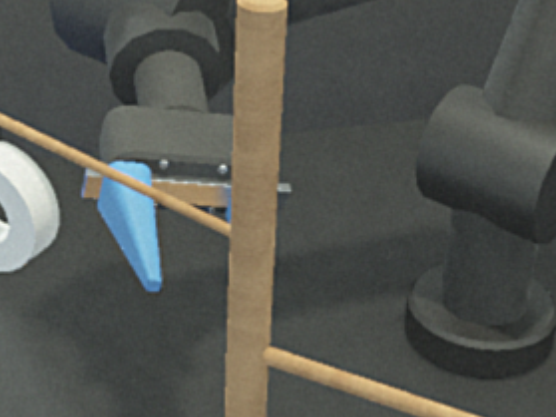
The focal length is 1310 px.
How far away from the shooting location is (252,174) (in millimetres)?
561

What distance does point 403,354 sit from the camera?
1.026m

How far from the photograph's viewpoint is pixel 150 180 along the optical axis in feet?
2.400

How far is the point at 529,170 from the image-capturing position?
2.992 ft

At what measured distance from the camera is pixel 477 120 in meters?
0.942

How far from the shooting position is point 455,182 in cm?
94.8

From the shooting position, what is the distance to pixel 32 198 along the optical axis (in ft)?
2.038

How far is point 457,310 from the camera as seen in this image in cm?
101.0
